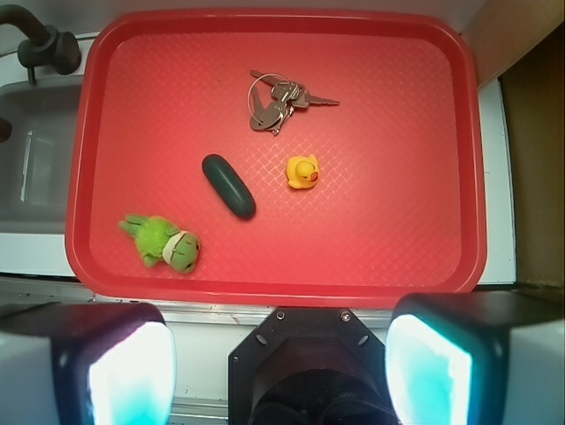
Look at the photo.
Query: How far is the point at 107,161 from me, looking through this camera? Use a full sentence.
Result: The distance between the lens and the point at 107,161 is 12.1 in.
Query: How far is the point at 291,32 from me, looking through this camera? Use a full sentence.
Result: The distance between the lens and the point at 291,32 is 12.4 in.
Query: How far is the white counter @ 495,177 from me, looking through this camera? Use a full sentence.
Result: The distance between the lens and the white counter @ 495,177 is 11.7 in.
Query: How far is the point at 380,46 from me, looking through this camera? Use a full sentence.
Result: The distance between the lens and the point at 380,46 is 12.2 in.
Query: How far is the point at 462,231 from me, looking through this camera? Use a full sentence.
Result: The distance between the lens and the point at 462,231 is 11.3 in.
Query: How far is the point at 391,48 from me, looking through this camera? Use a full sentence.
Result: The distance between the lens and the point at 391,48 is 12.1 in.
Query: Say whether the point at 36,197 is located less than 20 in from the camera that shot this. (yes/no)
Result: Yes.
